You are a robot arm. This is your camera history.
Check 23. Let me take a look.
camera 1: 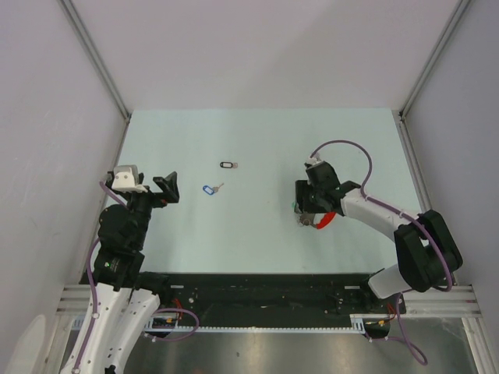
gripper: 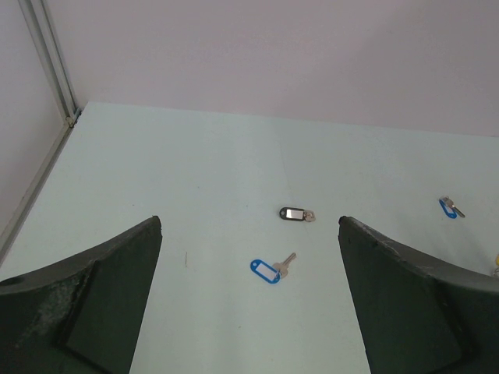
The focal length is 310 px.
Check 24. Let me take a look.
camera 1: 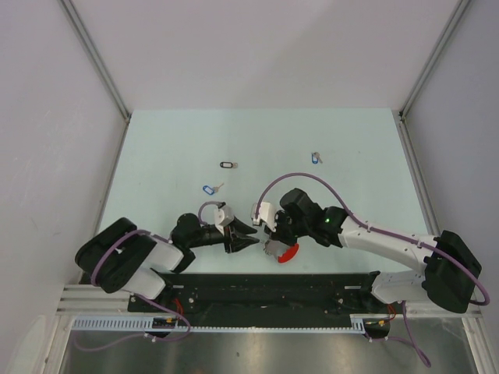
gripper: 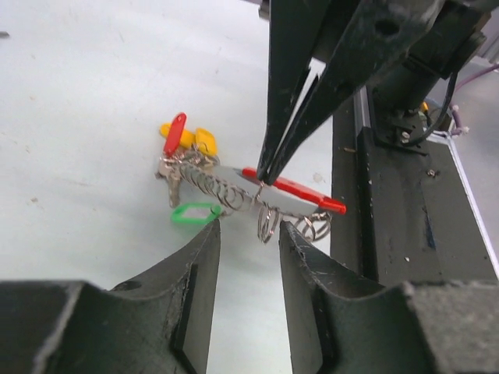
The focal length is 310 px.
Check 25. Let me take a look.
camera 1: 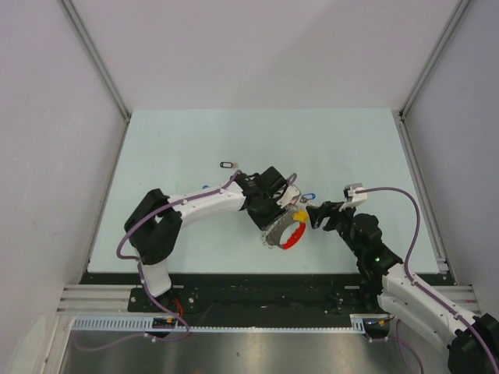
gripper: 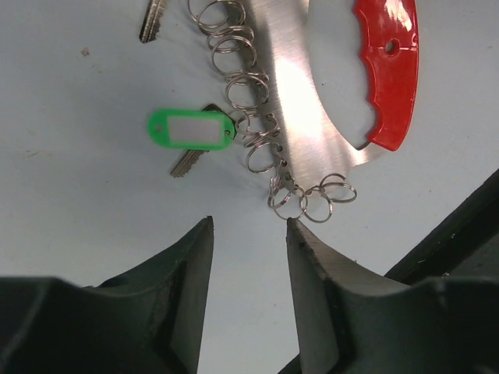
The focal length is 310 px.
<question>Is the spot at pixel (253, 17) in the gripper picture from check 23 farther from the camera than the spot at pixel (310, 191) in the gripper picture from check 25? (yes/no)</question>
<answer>Yes</answer>
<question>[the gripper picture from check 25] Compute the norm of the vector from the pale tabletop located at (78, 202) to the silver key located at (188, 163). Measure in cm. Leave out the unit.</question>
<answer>7.8</answer>
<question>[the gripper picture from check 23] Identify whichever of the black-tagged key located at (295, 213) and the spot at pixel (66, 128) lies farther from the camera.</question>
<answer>spot at pixel (66, 128)</answer>
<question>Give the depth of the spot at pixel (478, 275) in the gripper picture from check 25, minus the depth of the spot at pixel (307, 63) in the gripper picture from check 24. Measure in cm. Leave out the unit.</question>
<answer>12.0</answer>
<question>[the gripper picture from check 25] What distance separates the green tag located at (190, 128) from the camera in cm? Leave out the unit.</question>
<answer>17.5</answer>
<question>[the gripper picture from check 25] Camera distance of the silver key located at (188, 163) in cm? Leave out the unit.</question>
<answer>18.5</answer>
